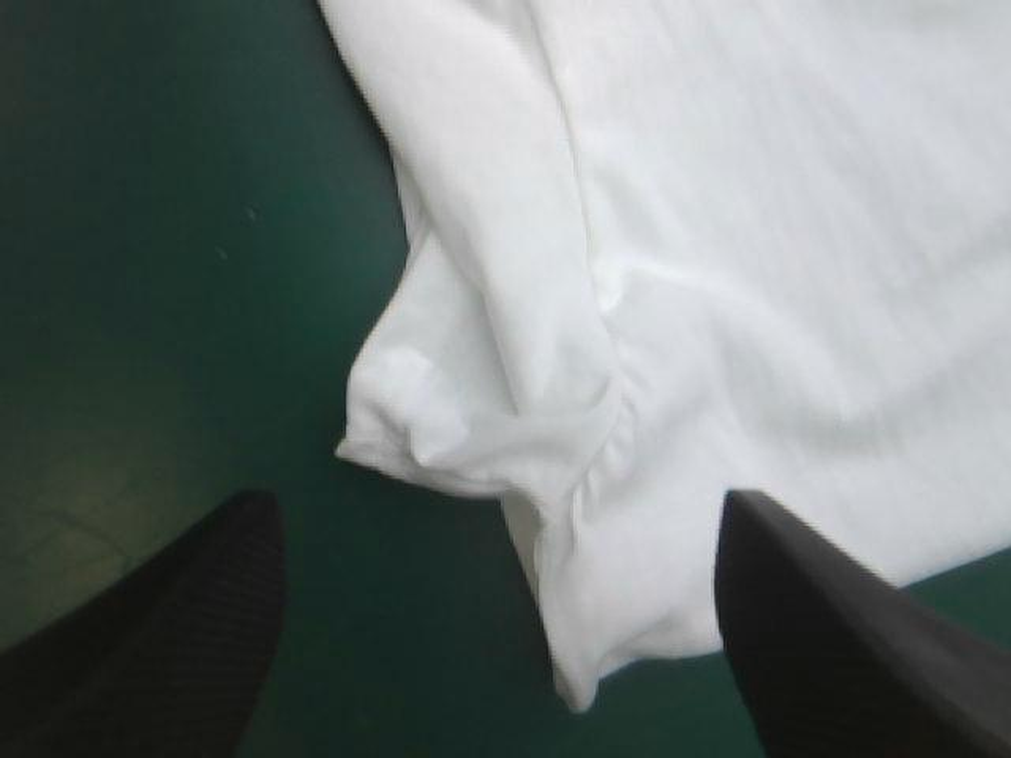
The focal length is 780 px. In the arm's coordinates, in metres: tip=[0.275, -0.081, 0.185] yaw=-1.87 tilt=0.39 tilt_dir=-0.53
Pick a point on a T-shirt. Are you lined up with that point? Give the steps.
T-shirt: at (506, 397)
Where the gripper would land: (472, 458)
Error right in the image ≈ 0.011 m
Error up in the image ≈ 0.017 m
Image right, in the arm's axes = (cos(yaw), sin(yaw)) = (cos(-1.87), sin(-1.87)) = (-0.295, -0.956)
Image up, in the arm's axes = (-sin(yaw), cos(yaw)) = (0.956, -0.295)
Move = error right · image right + error up · image up = 0.011 · (-0.295, -0.956) + 0.017 · (0.956, -0.295) = (0.013, -0.016) m
New position = tip + move = (0.275, -0.081) + (0.013, -0.016) = (0.288, -0.097) m
Length of the move = √(0.013² + (-0.016)²) = 0.021 m
Lined up (within 0.02 m)? 0.021 ≥ 0.02, so no
